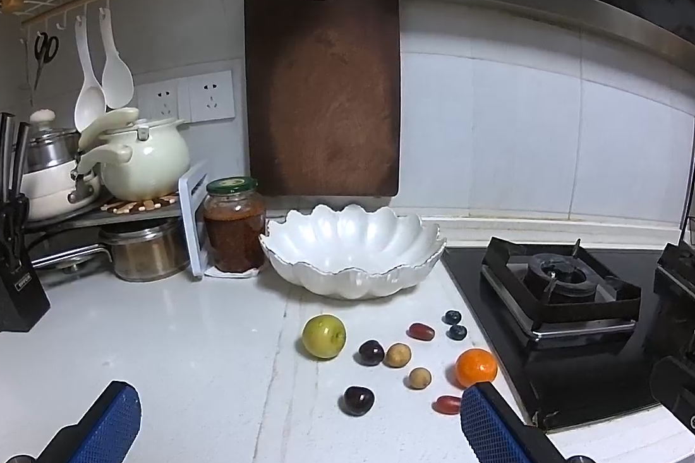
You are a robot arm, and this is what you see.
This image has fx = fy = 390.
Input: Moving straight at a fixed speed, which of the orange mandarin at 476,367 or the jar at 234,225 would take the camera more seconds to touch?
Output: the jar
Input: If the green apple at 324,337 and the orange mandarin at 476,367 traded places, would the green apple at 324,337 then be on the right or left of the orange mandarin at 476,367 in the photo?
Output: right
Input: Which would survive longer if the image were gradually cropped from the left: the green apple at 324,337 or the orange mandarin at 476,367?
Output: the orange mandarin
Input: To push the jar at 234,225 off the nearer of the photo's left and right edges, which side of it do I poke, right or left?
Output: right
